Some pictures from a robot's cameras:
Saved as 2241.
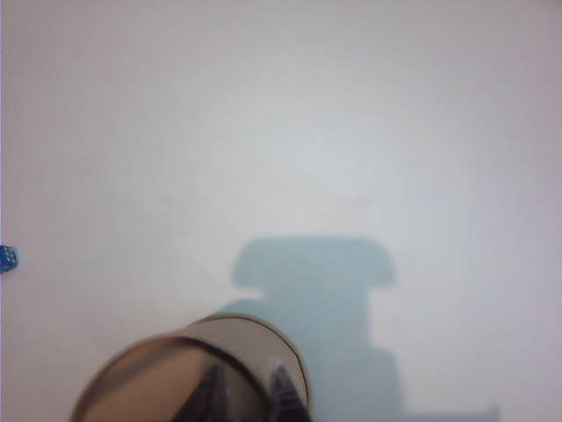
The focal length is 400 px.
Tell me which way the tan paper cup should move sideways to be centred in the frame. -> right
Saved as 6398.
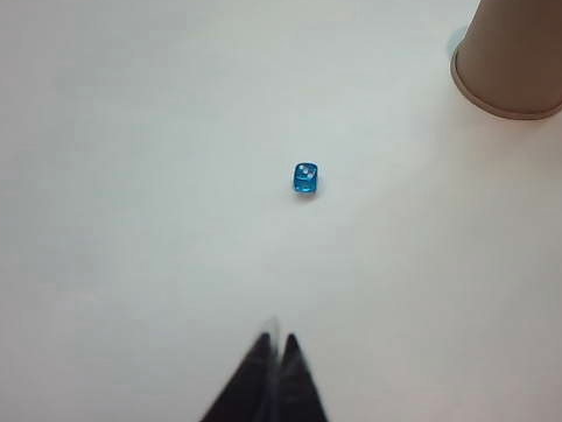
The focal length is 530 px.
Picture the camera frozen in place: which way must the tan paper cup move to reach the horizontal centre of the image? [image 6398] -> left
